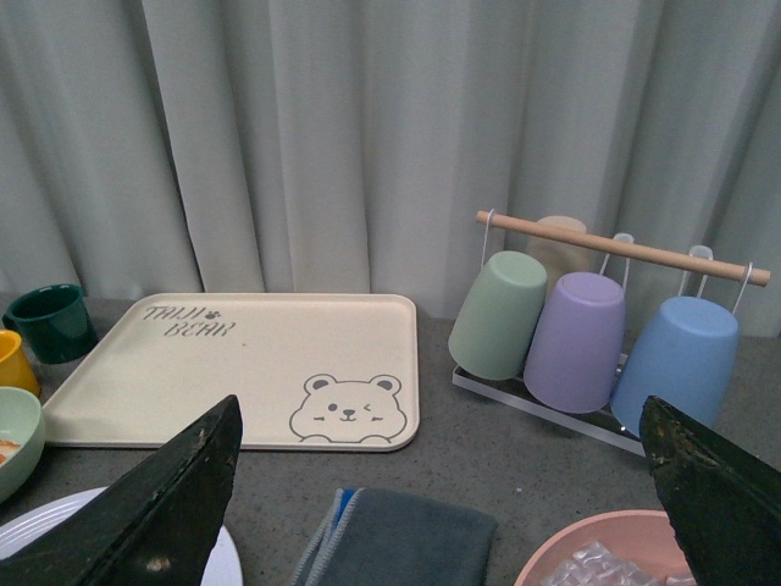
Where does the pink bowl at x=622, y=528 sit, left or right, with respect to the gripper?
Options: left | right
right
Along the approach axis only, how far from the fingertips to the cup rack at x=601, y=426?
Options: 25.7 cm | 41.1 cm
25.7 cm
How far is the plate at x=37, y=521 from my fingertips?
Options: 87.9 cm | 188.7 cm | 41.0 cm
41.0 cm
How far does the hand need to go straight ahead to be even with the pink bowl?
Options: 10.3 cm | 17.3 cm
10.3 cm
Give me the side offset to the cup rack at x=601, y=426, measured from the fingertips.
Options: right 18.8 cm | left 18.8 cm
right 18.8 cm
In the wrist camera, up or down from the end effector centerline, how far is the cup rack at x=601, y=426?
Options: down 26.1 cm | up 26.1 cm
down 26.1 cm
